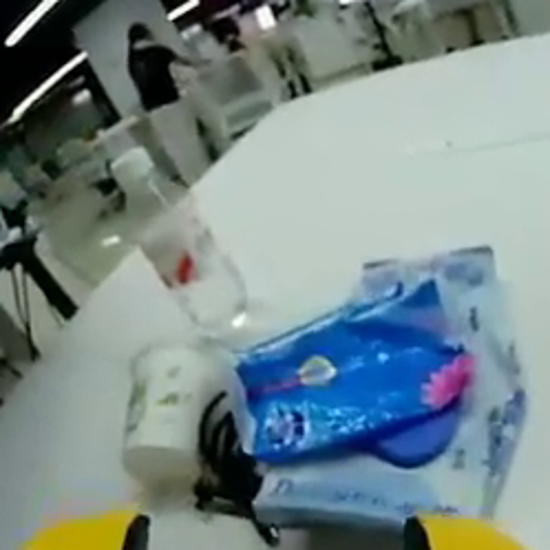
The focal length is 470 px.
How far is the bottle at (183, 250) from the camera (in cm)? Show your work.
True span ≈ 17.7 cm
Edges: (122, 154), (232, 328)
Apparent span = √((232 − 122)² + (328 − 154)²) = 206 px
Distance from the camera = focal length × true span ÷ apparent span = 470 × 17.7 ÷ 206 = 40.4 cm
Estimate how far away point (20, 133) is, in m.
4.38
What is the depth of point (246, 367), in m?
0.27
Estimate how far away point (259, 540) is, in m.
0.24
